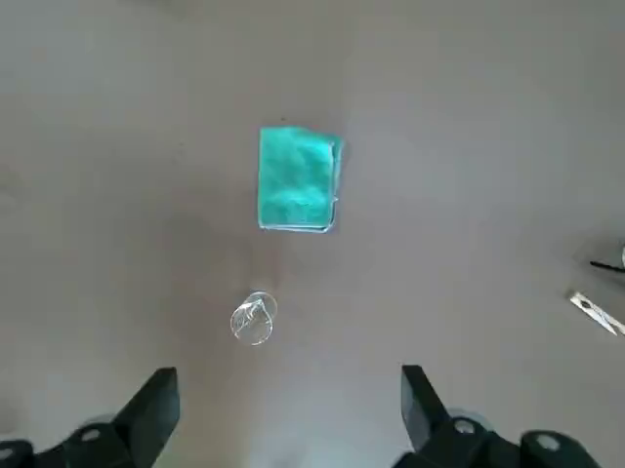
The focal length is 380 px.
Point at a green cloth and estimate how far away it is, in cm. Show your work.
Location: (298, 158)
Edges: (297, 230), (302, 127)
Size in pixels = √((302 - 297)² + (230 - 127)²) = 103 px
Real size ≈ 14.7 cm
Distance from the camera = focal length × real size / size in pixels = 380 × 14.7 / 103 = 54.2 cm
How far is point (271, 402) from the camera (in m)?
0.622
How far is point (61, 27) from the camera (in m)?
0.546
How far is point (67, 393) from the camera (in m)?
0.641
